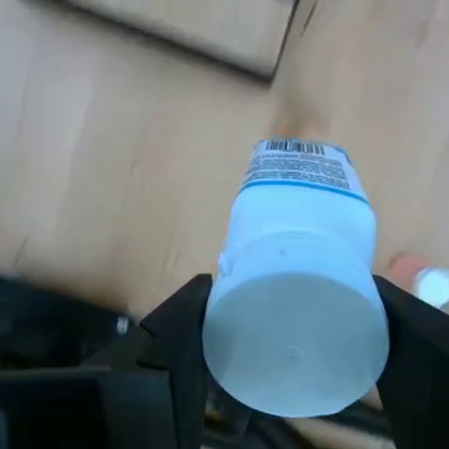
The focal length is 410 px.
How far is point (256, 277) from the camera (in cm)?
7.7
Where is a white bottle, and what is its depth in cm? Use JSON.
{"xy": [294, 328], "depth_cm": 8.0}
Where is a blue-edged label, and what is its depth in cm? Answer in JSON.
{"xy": [308, 164], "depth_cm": 11.9}
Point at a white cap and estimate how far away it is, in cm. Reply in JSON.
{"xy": [437, 282], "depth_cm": 28.2}
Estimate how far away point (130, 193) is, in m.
0.329
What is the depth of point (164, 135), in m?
0.322
